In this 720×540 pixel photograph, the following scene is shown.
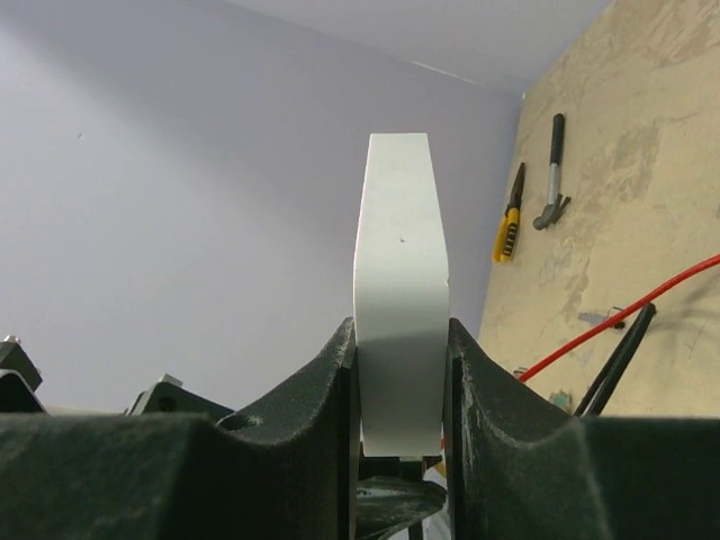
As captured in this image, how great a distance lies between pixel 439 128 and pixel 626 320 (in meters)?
0.550

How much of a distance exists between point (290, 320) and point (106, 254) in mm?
301

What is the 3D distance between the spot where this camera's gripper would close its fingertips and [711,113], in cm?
37.9

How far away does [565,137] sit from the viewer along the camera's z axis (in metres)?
0.633

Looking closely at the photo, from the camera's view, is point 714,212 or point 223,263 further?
point 223,263

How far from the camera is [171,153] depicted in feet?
2.703

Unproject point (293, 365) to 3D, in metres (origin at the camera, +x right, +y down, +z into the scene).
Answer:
(-0.106, 0.154, 0.803)

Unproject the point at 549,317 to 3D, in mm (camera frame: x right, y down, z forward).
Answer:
(225, 57, 560)

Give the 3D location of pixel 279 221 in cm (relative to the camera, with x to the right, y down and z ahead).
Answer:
(-13.1, -8.0, 82.6)

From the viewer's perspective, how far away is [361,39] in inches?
33.56

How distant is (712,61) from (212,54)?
29.03 inches

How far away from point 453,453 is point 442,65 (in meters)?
0.864

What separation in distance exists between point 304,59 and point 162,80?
0.234m

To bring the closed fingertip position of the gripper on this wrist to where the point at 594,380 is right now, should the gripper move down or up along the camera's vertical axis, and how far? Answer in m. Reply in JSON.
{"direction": "down", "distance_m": 0.070}

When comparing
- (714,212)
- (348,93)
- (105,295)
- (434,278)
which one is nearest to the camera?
(434,278)

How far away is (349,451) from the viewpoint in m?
0.103

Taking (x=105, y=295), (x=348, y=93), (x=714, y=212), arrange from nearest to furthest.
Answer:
(x=714, y=212) → (x=105, y=295) → (x=348, y=93)

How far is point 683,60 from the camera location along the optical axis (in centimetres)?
41.6

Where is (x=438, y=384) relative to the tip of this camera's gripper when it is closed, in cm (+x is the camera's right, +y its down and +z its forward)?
(0.7, 0.0, -2.6)

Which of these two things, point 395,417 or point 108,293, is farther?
point 108,293

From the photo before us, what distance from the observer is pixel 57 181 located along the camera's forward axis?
0.805m

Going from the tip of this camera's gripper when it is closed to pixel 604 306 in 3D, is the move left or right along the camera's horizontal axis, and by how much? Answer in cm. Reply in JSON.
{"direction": "right", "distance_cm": 22.4}

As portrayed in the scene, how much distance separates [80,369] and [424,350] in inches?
31.65

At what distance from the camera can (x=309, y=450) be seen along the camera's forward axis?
0.065 meters

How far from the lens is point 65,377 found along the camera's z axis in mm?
776

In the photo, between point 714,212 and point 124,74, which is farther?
point 124,74

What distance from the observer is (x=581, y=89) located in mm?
620
